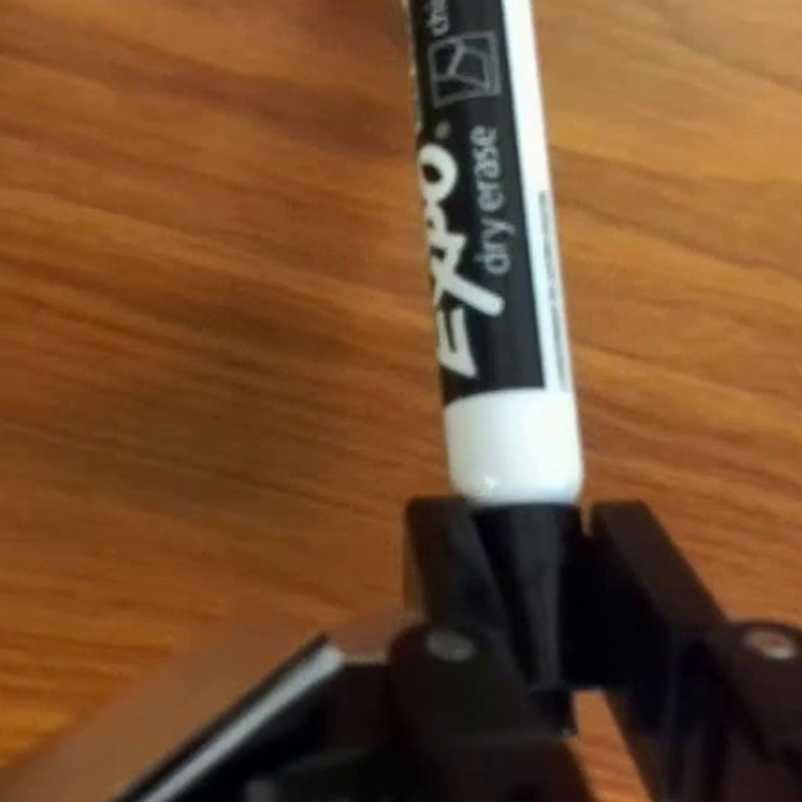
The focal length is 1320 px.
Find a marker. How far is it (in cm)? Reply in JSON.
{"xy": [483, 158], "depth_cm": 17.5}
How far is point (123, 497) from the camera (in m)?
0.255
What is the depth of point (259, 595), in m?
0.265
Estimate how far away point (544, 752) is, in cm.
10.5
